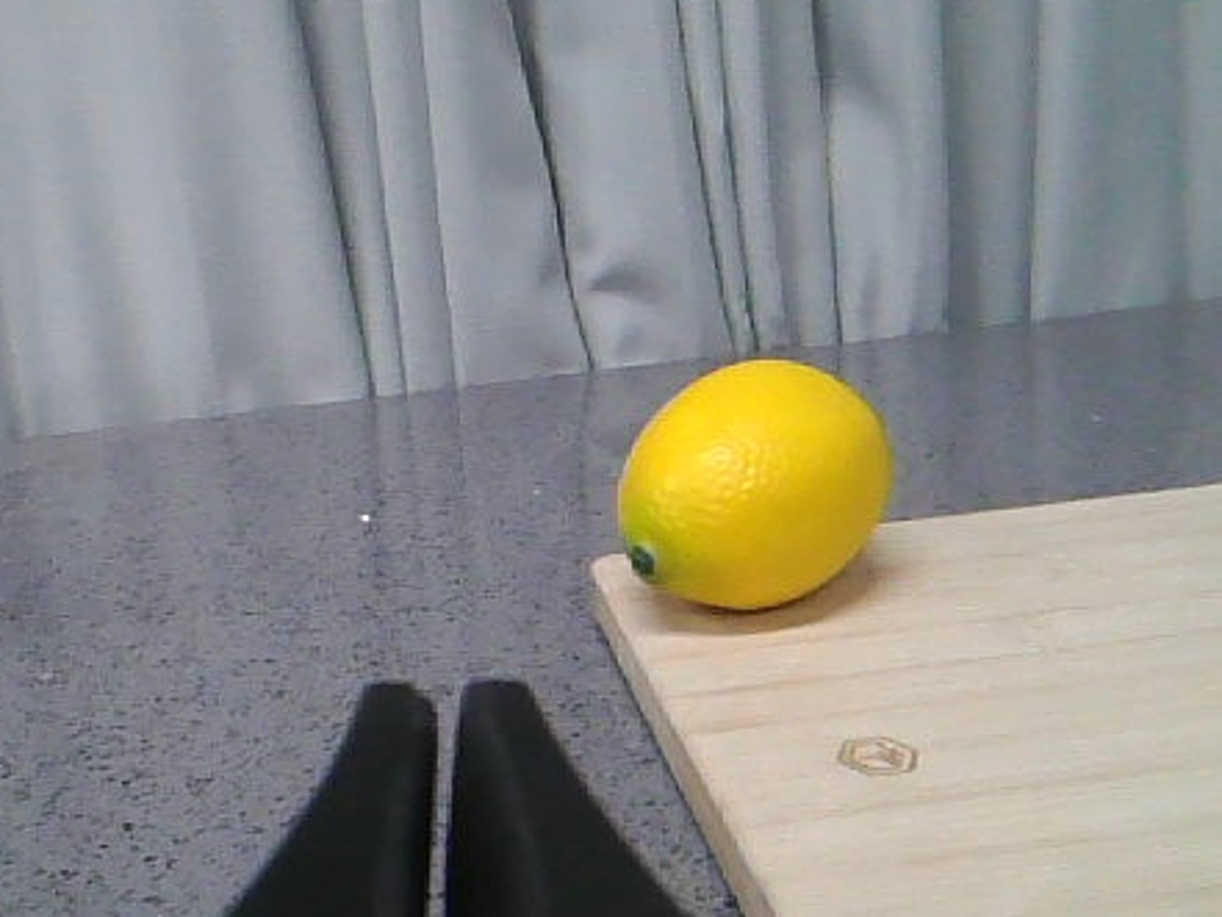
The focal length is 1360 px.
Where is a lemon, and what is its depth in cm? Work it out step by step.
Pixel: (757, 475)
Edges: (709, 601), (803, 364)
Apparent size = √((803 − 709)² + (601 − 364)²) = 255 px
Physical size ≈ 7.3 cm
Depth = focal length × physical size / apparent size = 1360 × 7.3 / 255 = 38.9 cm
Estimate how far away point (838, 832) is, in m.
0.278
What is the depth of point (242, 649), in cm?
44.1
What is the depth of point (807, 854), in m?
0.272
